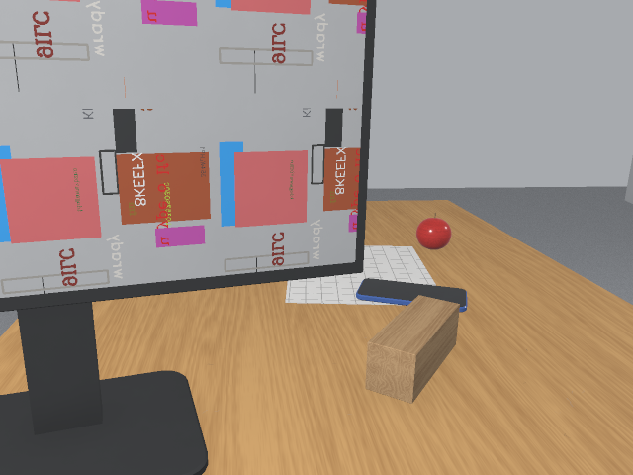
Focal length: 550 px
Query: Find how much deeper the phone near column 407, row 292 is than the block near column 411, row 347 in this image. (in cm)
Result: 26.3 centimetres
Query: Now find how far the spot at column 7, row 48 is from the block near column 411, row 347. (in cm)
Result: 42.5 centimetres
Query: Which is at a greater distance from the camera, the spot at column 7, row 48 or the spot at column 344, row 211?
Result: the spot at column 344, row 211
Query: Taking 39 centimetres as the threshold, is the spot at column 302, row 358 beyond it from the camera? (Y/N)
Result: Y
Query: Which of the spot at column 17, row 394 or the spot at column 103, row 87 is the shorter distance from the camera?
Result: the spot at column 103, row 87
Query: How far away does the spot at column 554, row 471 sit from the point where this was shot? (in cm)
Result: 45.4 centimetres
